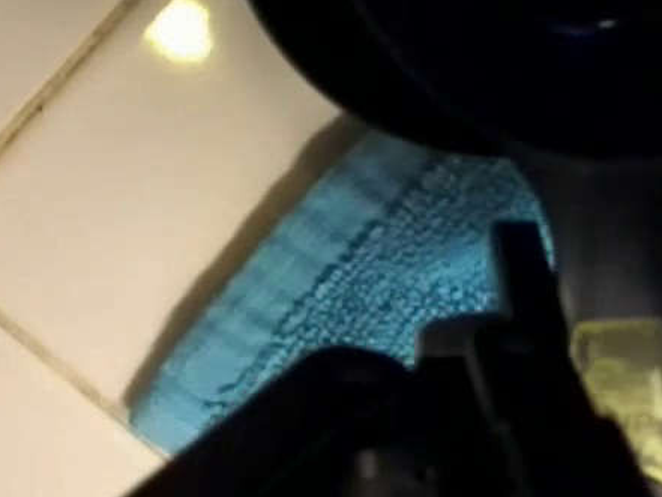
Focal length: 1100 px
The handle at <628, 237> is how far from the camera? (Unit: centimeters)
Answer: Around 13.7cm.
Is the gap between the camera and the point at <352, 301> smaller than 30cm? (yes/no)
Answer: Yes.
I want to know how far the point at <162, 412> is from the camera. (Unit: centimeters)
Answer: Around 22.3cm.
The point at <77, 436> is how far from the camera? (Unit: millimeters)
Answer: Around 228mm.
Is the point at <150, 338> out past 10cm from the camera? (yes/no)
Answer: Yes.
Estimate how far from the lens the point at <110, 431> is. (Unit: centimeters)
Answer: Around 22.7cm.
